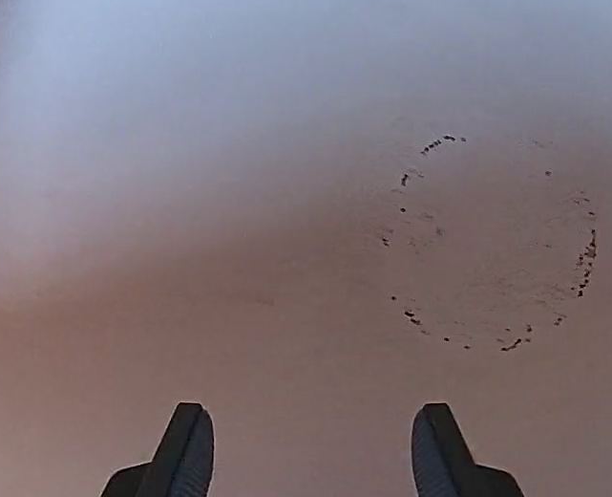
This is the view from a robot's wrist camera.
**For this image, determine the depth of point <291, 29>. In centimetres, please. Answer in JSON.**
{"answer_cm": 20.4}

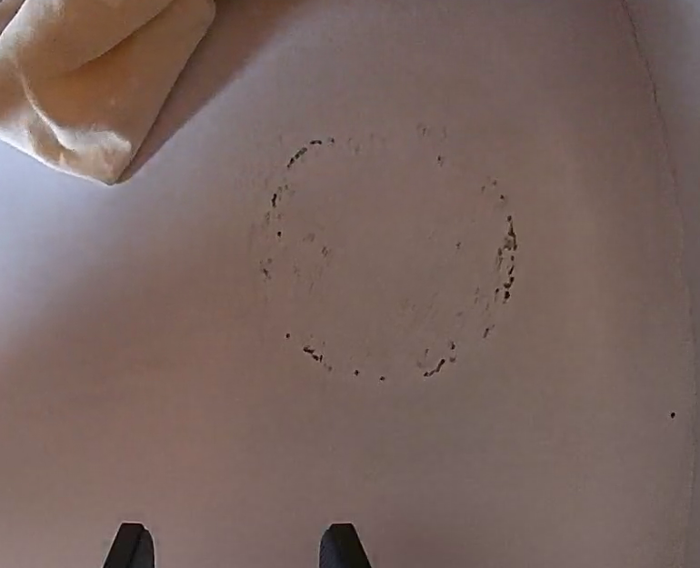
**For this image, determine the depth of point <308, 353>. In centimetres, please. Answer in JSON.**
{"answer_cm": 17.4}

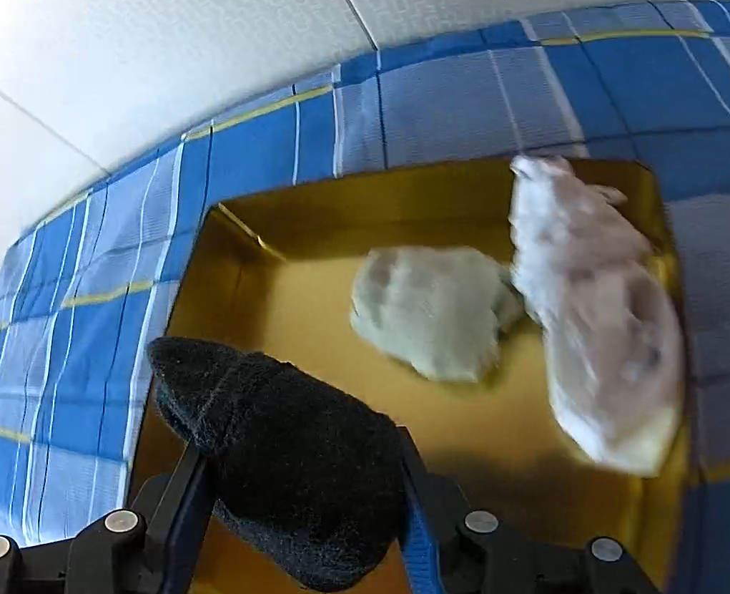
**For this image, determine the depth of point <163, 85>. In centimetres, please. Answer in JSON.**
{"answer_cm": 38.1}

